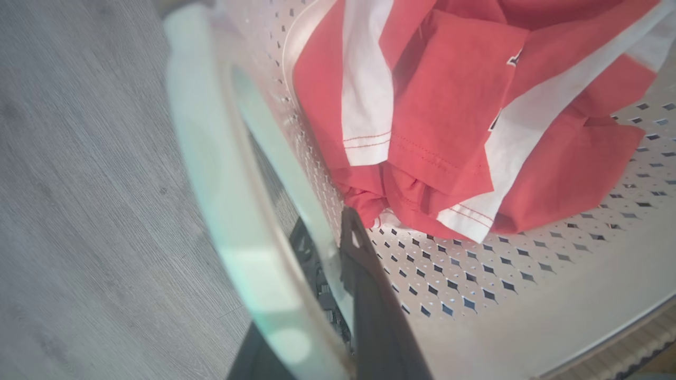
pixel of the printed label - not in this picture
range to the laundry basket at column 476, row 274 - 168 mm
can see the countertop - N
